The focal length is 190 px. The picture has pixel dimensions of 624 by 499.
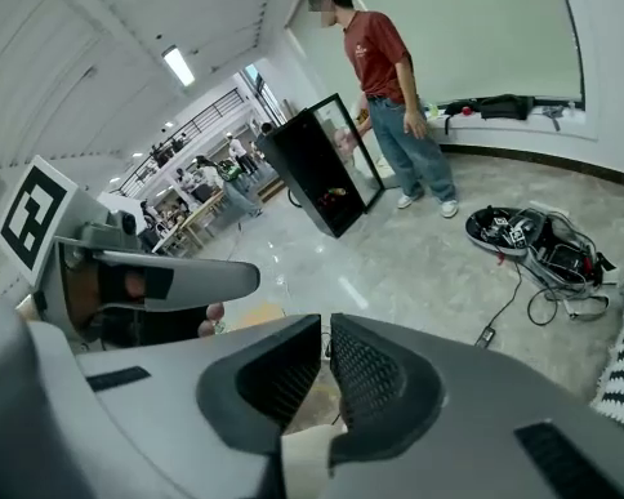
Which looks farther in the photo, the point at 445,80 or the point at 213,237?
the point at 213,237

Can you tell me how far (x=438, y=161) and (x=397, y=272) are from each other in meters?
0.76

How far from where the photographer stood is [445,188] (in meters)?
1.11

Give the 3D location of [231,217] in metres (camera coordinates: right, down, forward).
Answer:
(-1.850, -0.700, 4.288)

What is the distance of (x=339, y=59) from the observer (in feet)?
6.46

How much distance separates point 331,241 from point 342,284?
510 millimetres

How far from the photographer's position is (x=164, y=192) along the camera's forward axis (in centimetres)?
415.0

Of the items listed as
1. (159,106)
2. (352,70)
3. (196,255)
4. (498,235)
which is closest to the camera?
(498,235)

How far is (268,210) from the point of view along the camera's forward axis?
11.250 ft

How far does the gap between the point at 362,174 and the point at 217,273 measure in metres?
1.92

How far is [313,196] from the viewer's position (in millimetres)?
1549

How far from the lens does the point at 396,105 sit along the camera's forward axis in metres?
0.84

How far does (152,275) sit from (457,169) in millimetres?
2044

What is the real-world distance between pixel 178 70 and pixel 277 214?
260.0 centimetres

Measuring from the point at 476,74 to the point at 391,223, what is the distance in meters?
1.50

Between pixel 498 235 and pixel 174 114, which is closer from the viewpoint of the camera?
pixel 498 235

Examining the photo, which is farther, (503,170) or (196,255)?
(196,255)

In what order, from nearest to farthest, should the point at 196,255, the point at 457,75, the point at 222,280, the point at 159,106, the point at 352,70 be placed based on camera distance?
the point at 222,280, the point at 457,75, the point at 352,70, the point at 159,106, the point at 196,255

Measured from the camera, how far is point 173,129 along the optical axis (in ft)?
11.85

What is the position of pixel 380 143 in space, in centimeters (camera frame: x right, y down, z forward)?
(47.7, -72.6, 117.5)

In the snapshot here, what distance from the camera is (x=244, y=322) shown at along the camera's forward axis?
94.1 cm

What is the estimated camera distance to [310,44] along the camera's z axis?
2.08 meters

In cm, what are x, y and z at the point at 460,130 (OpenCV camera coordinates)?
(138.7, -106.4, 131.1)
